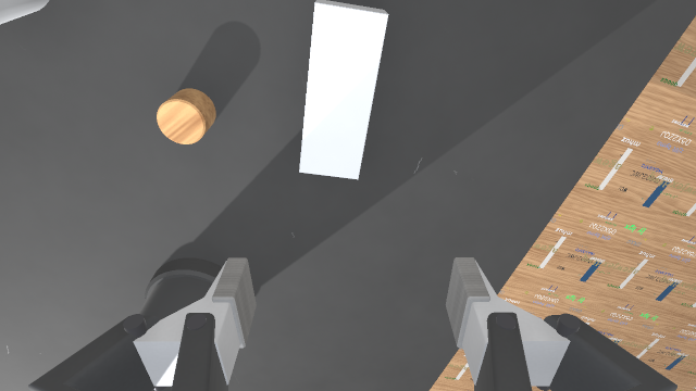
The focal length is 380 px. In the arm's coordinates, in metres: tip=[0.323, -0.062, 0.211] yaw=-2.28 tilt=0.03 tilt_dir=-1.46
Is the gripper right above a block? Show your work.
Block: at (340, 87)
Going straight down, the gripper lands at: (345, 107)
Offset right in the image ~ -0.003 m
Offset up in the image ~ 0.014 m
Image right, in the arm's axes = (cos(yaw), sin(yaw)) = (cos(-2.28), sin(-2.28)) = (-0.651, -0.759)
Image up, in the arm's axes = (-sin(yaw), cos(yaw)) = (0.759, -0.651)
Move = offset right * image right + offset up * image up = -0.003 * (-0.651, -0.759) + 0.014 * (0.759, -0.651) = (0.013, -0.007) m
New position = tip + move = (0.323, -0.062) + (0.013, -0.007) = (0.336, -0.069) m
Length of the move = sqrt(0.013**2 + (-0.007)**2) = 0.015 m
Lined up (within 0.02 m)? 0.015 < 0.02, so yes
